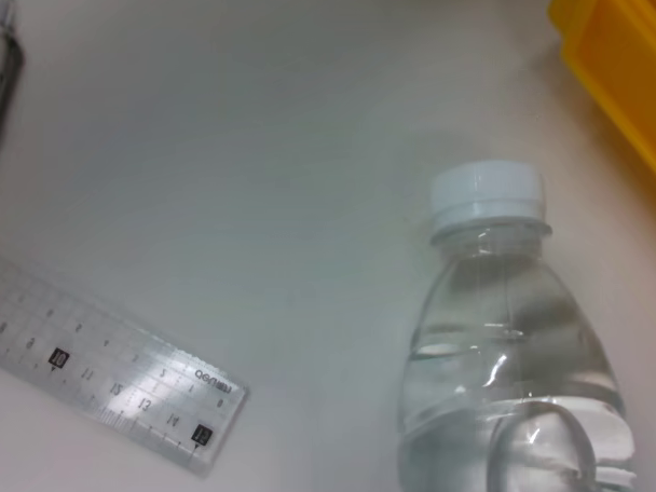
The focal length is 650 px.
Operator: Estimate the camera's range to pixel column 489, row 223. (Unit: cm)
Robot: 18.0
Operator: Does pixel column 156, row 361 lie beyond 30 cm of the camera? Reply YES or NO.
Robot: NO
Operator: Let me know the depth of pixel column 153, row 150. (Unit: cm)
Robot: 22.8
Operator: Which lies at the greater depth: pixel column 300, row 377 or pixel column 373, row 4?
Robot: pixel column 373, row 4
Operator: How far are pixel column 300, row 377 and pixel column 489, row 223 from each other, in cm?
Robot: 7.6
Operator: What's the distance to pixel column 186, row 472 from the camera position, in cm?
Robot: 20.1
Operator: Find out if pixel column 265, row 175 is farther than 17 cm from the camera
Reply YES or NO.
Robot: YES
